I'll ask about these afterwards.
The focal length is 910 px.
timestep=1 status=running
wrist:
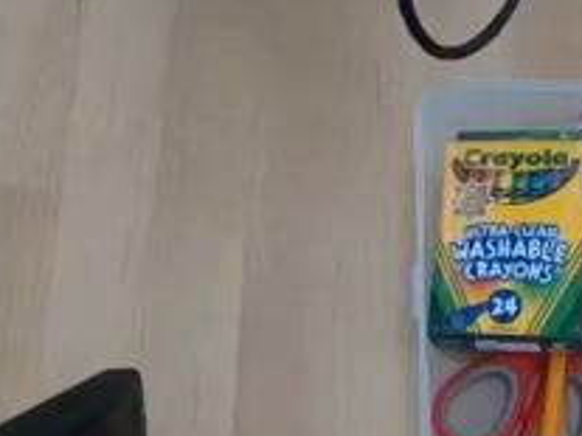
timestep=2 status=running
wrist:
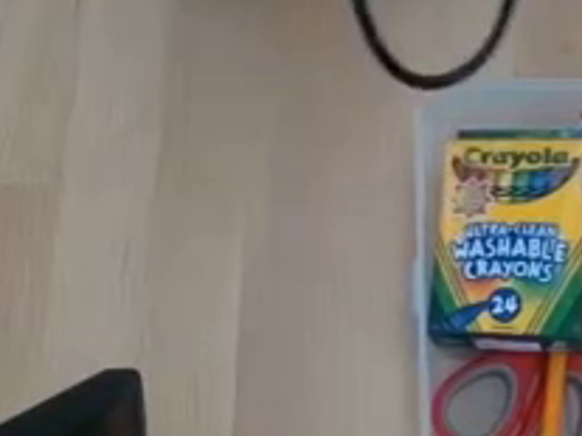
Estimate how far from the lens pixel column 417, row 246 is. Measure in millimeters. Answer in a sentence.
The distance from the camera to pixel column 417, row 246 is 460 millimetres.
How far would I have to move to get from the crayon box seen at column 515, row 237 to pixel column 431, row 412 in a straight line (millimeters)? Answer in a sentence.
From the crayon box seen at column 515, row 237 to pixel column 431, row 412 it is 92 millimetres.
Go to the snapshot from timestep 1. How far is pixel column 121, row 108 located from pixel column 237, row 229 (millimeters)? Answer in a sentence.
The distance separating pixel column 121, row 108 and pixel column 237, row 229 is roughly 92 millimetres.
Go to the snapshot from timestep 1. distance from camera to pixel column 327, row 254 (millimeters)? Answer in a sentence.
The camera sees pixel column 327, row 254 at a depth of 462 millimetres.
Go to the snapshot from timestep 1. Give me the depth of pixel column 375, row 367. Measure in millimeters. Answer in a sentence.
Seen from the camera, pixel column 375, row 367 lies at a depth of 442 millimetres.
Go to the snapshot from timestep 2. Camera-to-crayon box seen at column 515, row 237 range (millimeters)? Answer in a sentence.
Looking through the camera, the crayon box seen at column 515, row 237 is about 415 millimetres away.
